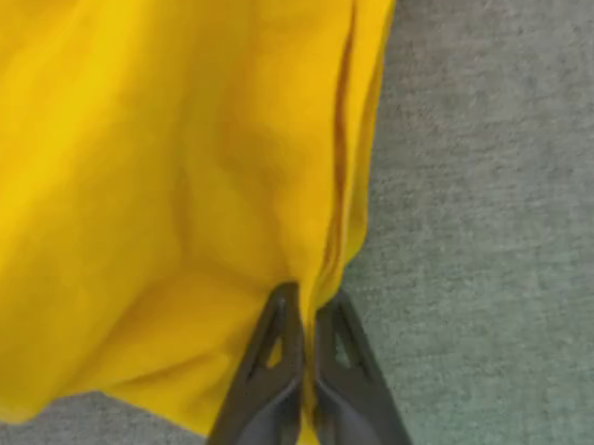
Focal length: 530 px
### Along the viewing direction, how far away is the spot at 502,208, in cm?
Approximately 10.0 cm.

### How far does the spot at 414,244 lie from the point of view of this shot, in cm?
Depth: 10.0 cm.

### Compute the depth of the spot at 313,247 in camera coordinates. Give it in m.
Roughly 0.091 m from the viewpoint.

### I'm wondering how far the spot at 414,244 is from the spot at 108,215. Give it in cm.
roughly 5.5 cm

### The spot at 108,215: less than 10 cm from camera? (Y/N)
Y.

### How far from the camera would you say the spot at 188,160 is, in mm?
About 90 mm.

